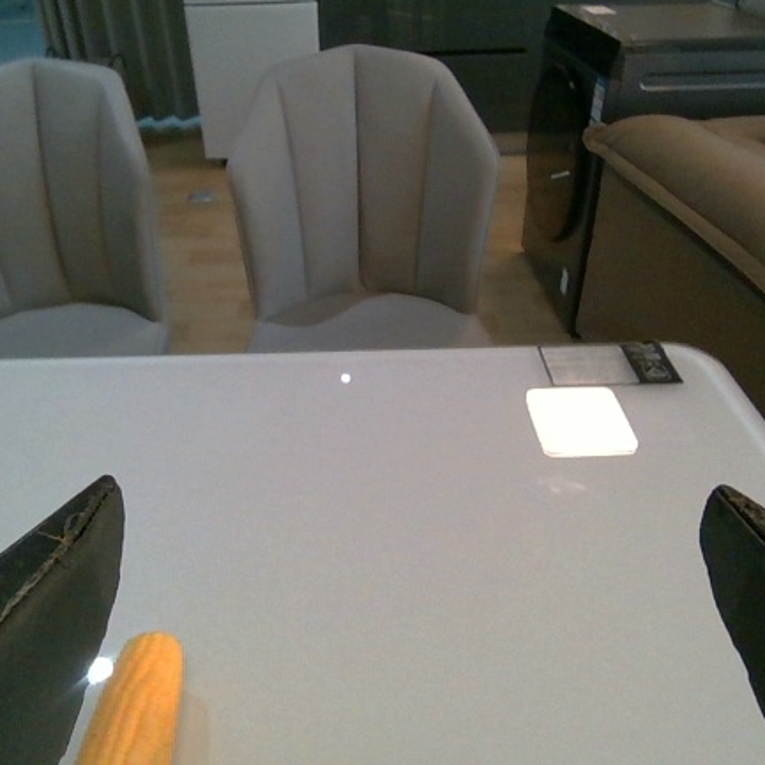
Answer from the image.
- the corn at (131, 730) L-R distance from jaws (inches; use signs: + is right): -5.0
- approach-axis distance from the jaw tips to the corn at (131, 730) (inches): 5.6
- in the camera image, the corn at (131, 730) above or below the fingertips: below
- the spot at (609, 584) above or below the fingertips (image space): below
